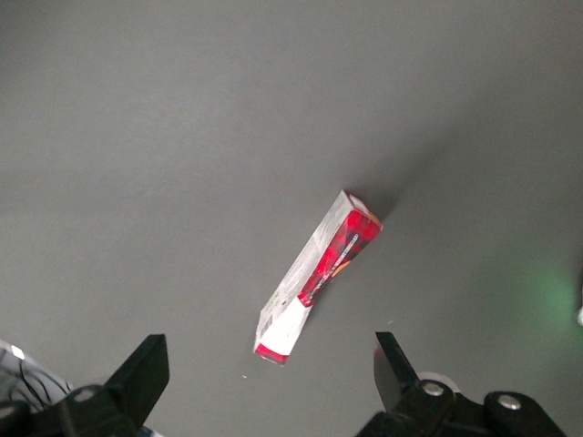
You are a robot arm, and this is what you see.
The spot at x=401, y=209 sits 47.8 cm from the camera.
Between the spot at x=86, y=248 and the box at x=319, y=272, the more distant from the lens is the spot at x=86, y=248.
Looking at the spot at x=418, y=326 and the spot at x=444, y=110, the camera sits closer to the spot at x=444, y=110.
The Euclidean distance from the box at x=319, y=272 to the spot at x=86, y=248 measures 33.1 cm.
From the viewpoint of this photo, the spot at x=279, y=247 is 49.0 cm away.
